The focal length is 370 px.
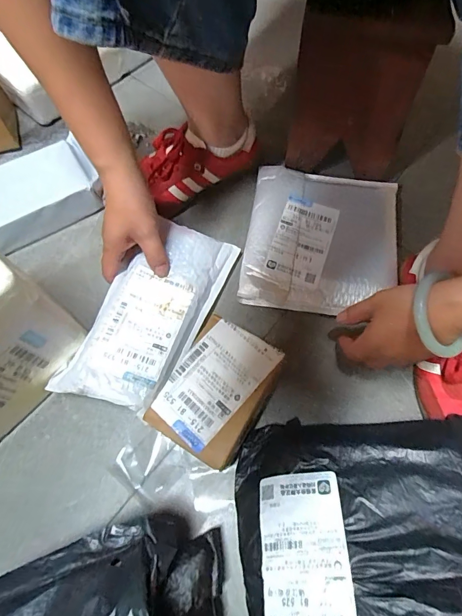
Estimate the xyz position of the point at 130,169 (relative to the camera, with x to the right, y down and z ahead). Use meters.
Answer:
(-0.106, -0.151, 0.406)

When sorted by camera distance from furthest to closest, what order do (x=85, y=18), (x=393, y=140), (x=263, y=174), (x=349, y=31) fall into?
(x=263, y=174) > (x=393, y=140) > (x=349, y=31) > (x=85, y=18)

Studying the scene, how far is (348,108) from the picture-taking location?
47.4 cm

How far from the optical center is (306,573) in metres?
0.33

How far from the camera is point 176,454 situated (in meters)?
0.43

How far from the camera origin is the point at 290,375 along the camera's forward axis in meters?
0.46

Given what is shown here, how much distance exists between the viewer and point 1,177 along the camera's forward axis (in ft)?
1.85

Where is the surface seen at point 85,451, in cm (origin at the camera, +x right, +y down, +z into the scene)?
(-15.9, 15.7, 43.7)

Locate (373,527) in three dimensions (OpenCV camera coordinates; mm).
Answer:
(130, 197, 336)

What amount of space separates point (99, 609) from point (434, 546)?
272mm

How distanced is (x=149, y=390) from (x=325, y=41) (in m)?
0.44

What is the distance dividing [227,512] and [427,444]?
22.1 centimetres

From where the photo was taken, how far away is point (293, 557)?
33.5cm

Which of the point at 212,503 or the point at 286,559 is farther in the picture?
the point at 212,503

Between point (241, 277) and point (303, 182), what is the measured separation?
181mm

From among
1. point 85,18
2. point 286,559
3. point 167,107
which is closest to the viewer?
point 85,18

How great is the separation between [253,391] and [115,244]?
0.23 meters

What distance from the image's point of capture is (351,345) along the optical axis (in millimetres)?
411

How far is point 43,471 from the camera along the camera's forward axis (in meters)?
0.43

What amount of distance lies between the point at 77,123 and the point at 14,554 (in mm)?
436

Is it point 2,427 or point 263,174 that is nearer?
point 2,427

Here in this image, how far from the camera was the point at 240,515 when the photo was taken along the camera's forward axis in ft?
1.25

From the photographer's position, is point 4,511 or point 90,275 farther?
point 90,275
